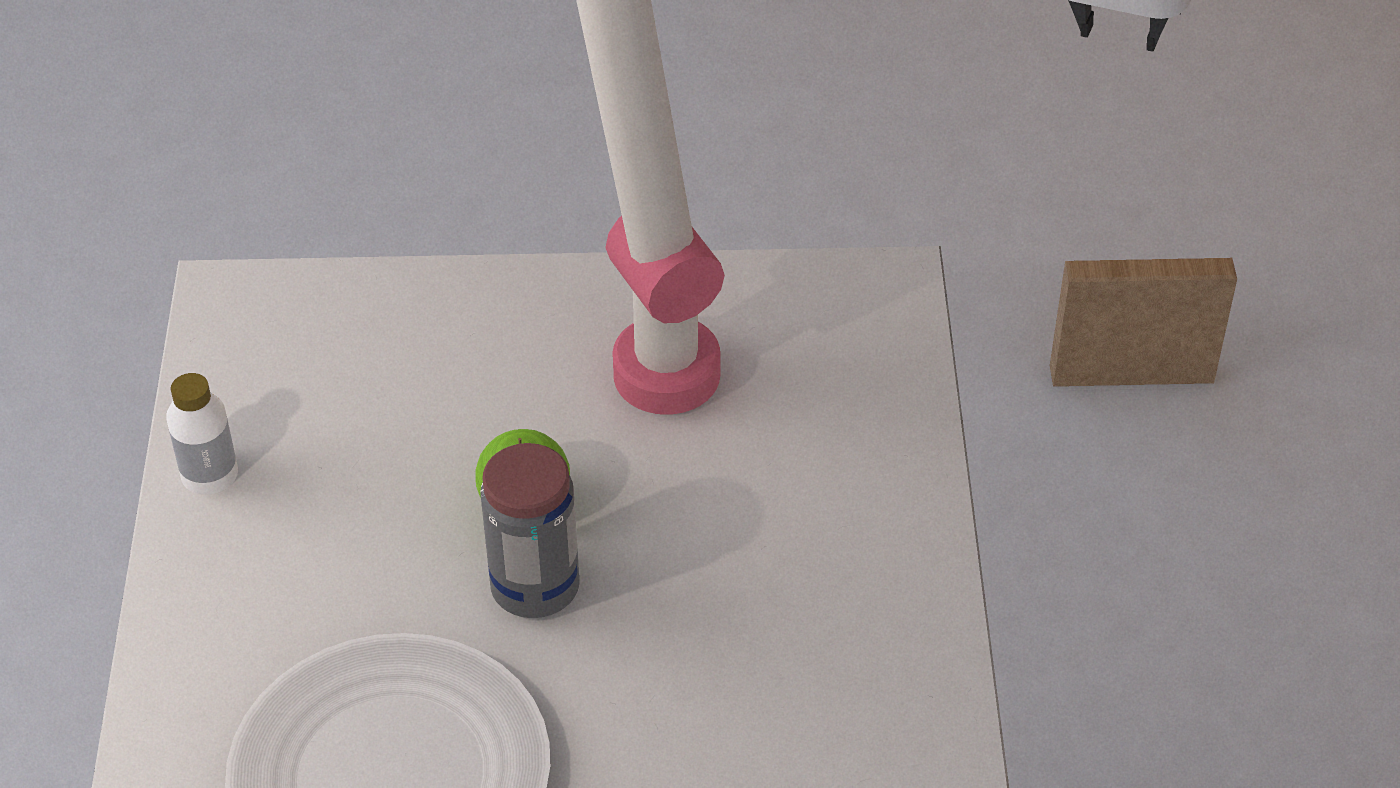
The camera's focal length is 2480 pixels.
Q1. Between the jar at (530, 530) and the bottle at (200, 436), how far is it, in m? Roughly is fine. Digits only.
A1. 0.3

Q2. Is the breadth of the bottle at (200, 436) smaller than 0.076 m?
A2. Yes

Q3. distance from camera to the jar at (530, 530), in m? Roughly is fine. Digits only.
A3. 1.9

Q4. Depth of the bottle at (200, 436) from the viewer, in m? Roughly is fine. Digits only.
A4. 2.0

